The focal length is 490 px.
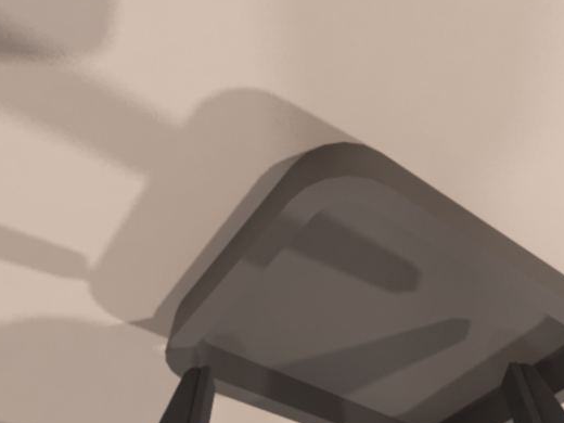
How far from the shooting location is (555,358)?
12.5cm

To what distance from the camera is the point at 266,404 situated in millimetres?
127

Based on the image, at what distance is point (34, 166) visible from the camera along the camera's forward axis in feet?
0.326

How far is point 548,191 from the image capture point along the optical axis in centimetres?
9.7

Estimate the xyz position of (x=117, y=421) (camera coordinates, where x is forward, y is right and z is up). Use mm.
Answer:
(157, -51, -65)

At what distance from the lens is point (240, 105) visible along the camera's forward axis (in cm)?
8.9

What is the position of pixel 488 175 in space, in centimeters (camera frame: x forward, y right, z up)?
(9.5, 4.2, 0.7)

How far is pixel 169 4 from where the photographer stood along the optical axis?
0.079m

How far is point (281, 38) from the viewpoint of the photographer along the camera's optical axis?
8.1 centimetres

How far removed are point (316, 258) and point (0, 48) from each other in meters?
0.070

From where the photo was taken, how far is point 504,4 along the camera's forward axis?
0.076 metres
